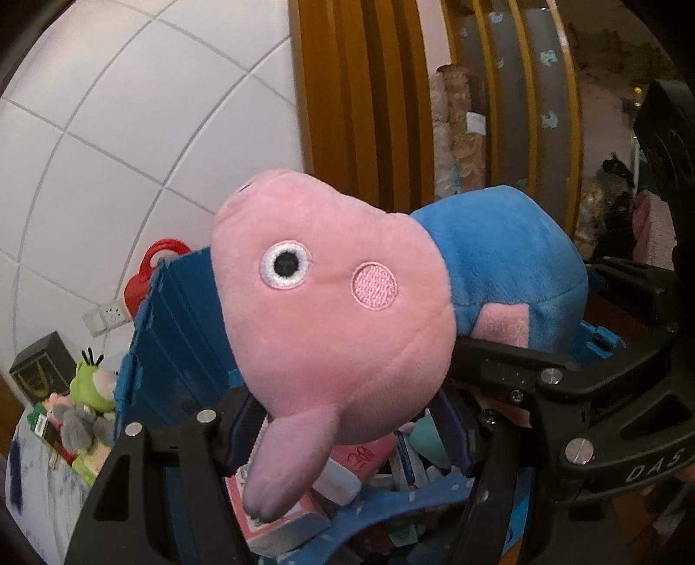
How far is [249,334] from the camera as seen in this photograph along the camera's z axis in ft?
0.244

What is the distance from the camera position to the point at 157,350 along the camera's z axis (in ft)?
0.811

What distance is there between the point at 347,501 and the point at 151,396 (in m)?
0.215

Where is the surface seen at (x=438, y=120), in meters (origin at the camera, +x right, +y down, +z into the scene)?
(0.370, -0.688, 0.853)

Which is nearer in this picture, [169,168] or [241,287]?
[241,287]

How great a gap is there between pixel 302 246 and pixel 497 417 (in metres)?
0.080

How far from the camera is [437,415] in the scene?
8.8 cm

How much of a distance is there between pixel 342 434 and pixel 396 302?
0.043 metres

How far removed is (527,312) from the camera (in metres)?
0.078

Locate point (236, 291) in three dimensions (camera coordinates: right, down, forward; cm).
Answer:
(-3.4, -0.1, 7.7)

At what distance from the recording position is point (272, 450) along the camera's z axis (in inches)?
2.45

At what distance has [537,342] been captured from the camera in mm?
80

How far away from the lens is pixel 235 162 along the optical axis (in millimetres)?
663

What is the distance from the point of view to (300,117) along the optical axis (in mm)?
675

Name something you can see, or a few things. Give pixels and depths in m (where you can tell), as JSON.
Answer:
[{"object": "blue fabric bin", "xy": [174, 313], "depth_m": 0.364}, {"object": "black box", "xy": [39, 361]}, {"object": "green frog plush", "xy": [94, 383]}, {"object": "red case", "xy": [148, 270], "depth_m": 0.540}]

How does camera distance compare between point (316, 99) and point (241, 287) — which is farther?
point (316, 99)

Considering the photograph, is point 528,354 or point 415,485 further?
point 415,485

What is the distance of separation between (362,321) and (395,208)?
86.3cm
